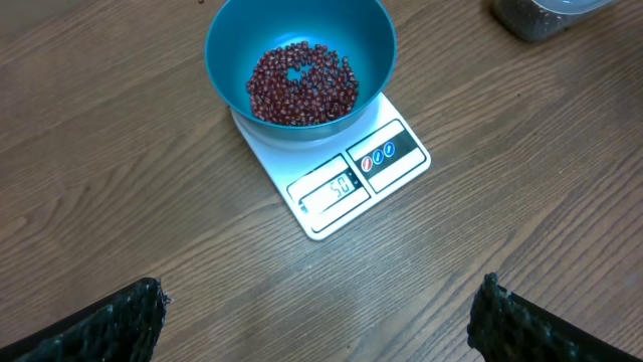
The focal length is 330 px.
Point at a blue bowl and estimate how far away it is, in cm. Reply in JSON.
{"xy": [257, 25], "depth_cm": 32.6}
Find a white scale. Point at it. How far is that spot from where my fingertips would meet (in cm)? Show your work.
Where the fingertips would meet: at (319, 297), depth ≈ 9.5 cm
White scale: at (336, 174), depth ≈ 33.1 cm
Ahead = object depth - fingertip depth = 33.1 - 9.5 = 23.6 cm
Right of the fingertips ≈ 1.4 cm
Down from the fingertips ≈ -4.1 cm
Total distance = √(ahead² + right² + down²) = √(23.6² + 1.4² + (-4.1)²) = 24.0 cm
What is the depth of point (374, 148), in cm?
33.9
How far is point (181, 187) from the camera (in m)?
0.35
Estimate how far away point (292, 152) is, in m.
0.34
